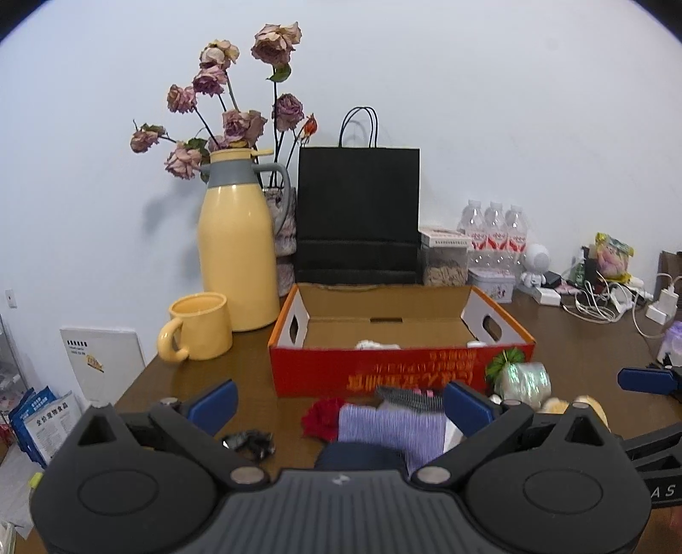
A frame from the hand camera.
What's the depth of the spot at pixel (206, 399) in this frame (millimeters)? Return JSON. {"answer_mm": 113}
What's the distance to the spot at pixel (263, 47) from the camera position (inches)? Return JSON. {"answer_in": 14}
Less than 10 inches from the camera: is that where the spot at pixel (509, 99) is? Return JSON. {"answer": false}
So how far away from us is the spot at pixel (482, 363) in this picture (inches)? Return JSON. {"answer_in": 14}
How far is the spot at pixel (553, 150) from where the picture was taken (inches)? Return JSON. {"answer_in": 26}
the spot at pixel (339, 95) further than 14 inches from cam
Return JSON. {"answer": true}
